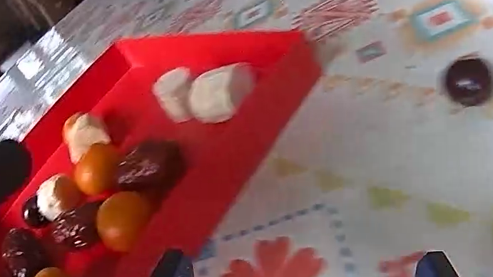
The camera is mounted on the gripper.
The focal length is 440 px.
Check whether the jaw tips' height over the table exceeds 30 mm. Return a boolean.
True.

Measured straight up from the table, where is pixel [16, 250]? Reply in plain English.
Pixel [16, 250] is 28 mm above the table.

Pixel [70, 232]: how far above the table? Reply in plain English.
Measured up from the table, pixel [70, 232] is at 23 mm.

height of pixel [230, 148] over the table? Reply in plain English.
Relative to the table, the height of pixel [230, 148] is 24 mm.

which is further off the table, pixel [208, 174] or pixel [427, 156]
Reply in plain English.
Of pixel [208, 174] and pixel [427, 156], pixel [208, 174] is higher.

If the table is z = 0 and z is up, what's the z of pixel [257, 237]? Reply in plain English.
Relative to the table, the height of pixel [257, 237] is 0 mm.

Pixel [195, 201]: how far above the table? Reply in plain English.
Pixel [195, 201] is 23 mm above the table.

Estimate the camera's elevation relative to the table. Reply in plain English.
The camera is 162 mm above the table.

